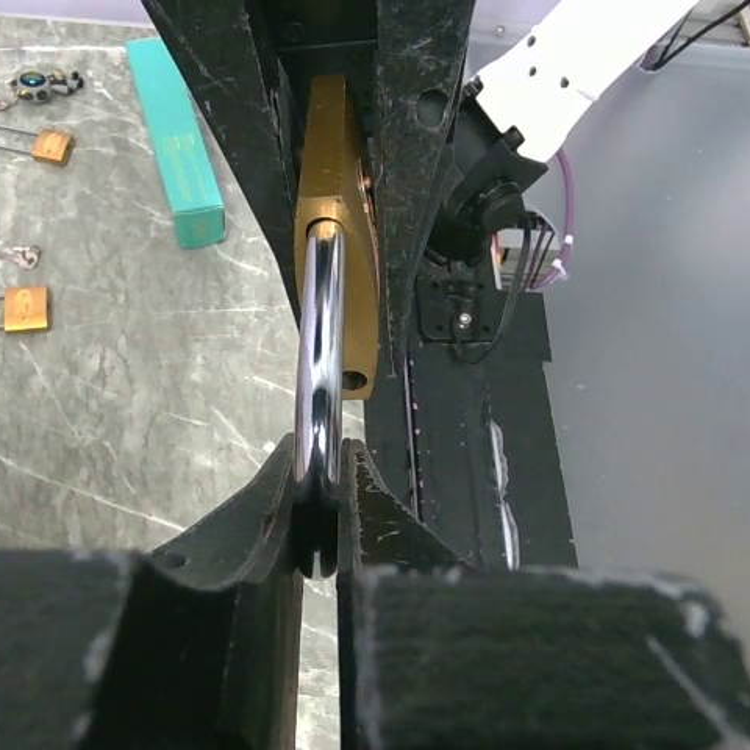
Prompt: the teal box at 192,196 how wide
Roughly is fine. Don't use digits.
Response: Thirty-nine millimetres

